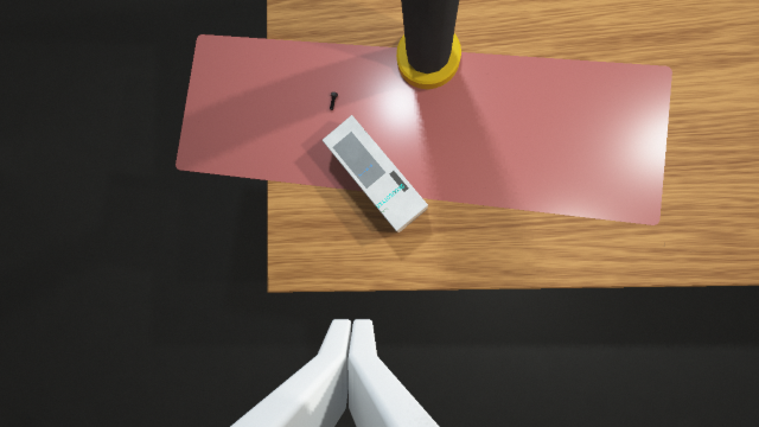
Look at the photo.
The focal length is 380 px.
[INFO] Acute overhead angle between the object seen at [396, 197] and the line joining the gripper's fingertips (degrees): 51
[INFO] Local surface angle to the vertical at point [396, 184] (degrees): 90
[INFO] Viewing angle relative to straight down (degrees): 8
